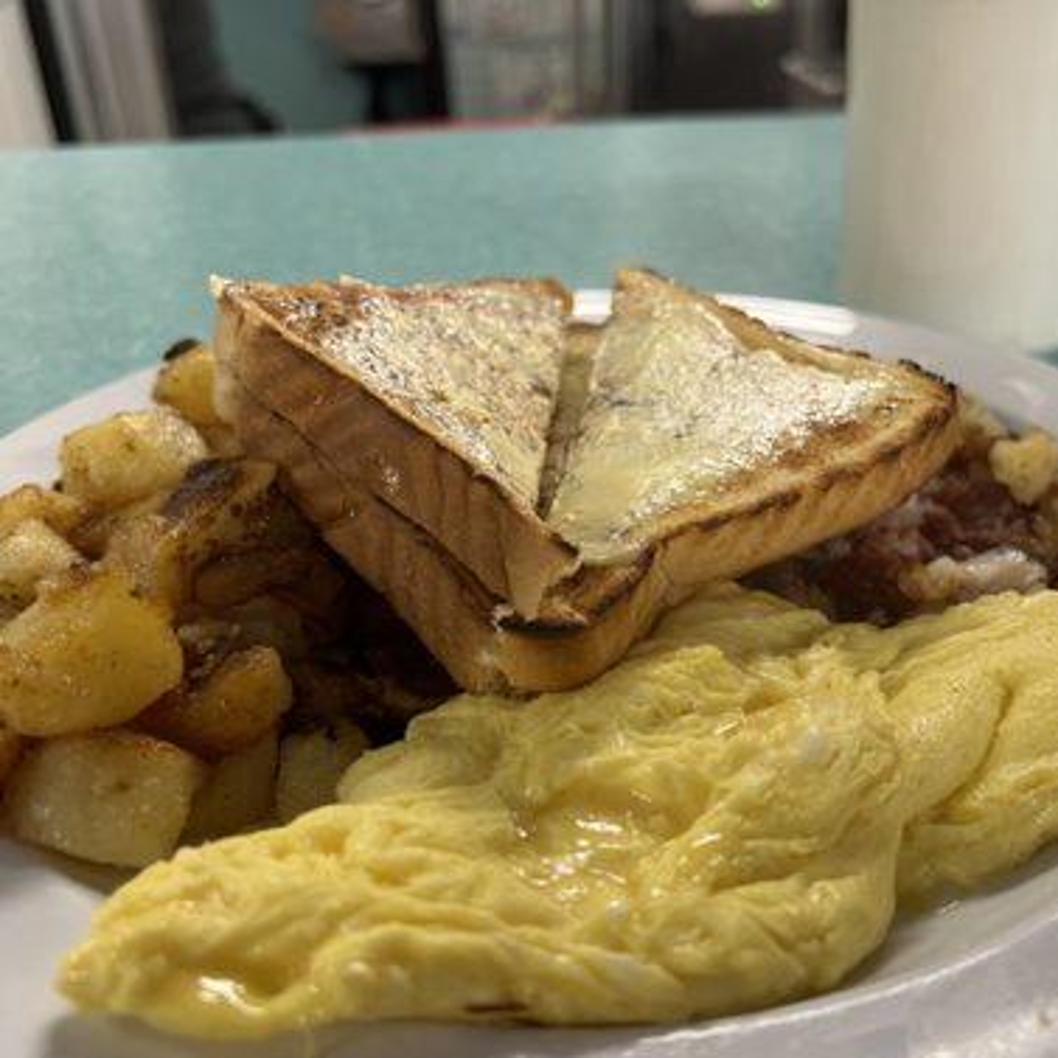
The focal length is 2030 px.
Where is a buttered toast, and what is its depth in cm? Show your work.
Position in the image: (610, 450)
Edges: (251, 450), (947, 456)
Span in pixels = √((947 − 251)² + (456 − 450)²) = 696 px
Physical span ≈ 12.4 cm
Distance = focal length × physical span ÷ span in pixels = 2030 × 12.4 ÷ 696 = 36.2 cm
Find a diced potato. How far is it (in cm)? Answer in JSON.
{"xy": [74, 660], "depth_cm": 30.9}
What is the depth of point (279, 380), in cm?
36.5
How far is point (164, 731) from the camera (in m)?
0.322
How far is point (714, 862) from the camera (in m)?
0.292
